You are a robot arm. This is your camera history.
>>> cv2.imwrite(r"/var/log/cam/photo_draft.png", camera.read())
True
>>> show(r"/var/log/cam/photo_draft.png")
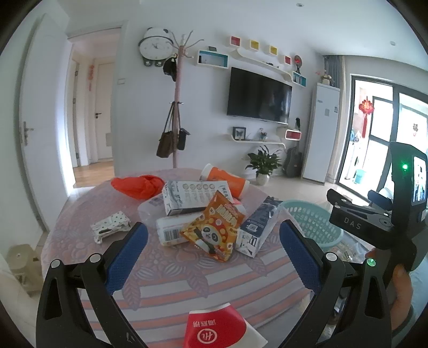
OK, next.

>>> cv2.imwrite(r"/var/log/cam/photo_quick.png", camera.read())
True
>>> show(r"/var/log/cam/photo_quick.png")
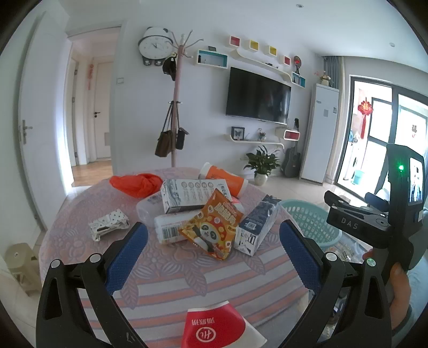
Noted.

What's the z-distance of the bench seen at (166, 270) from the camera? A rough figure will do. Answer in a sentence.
The estimated depth of the bench seen at (166, 270) from the camera is 20 cm.
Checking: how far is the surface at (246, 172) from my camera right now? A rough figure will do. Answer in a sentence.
The camera sees the surface at (246, 172) at a depth of 229 cm.
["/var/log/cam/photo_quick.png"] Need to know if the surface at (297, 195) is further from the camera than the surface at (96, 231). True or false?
true
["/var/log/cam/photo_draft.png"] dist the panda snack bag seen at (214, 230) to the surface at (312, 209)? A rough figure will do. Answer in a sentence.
The panda snack bag seen at (214, 230) and the surface at (312, 209) sit about 49 cm from each other.
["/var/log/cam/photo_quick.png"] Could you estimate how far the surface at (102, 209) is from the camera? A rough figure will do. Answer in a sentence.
In camera coordinates, the surface at (102, 209) has a depth of 30 cm.
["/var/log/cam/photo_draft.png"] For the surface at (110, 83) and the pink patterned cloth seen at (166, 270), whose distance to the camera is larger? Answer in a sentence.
Of the surface at (110, 83) and the pink patterned cloth seen at (166, 270), the one with the larger depth is the surface at (110, 83).
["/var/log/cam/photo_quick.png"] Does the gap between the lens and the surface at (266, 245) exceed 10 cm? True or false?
true
